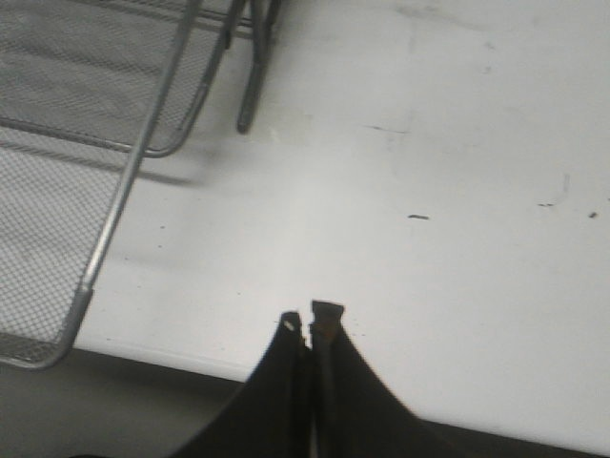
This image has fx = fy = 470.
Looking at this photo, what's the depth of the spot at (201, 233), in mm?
The depth of the spot at (201, 233) is 349 mm.
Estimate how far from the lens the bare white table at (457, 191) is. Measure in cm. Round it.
The estimated depth of the bare white table at (457, 191) from the camera is 36 cm.
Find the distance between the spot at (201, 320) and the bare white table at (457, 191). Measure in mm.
Taking depth into account, the spot at (201, 320) and the bare white table at (457, 191) are 214 mm apart.
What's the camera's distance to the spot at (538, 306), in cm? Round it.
The spot at (538, 306) lies at roughly 33 cm from the camera.
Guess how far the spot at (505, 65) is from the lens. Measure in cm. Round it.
The spot at (505, 65) is at a depth of 40 cm.
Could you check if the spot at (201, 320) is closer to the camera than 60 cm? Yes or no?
yes
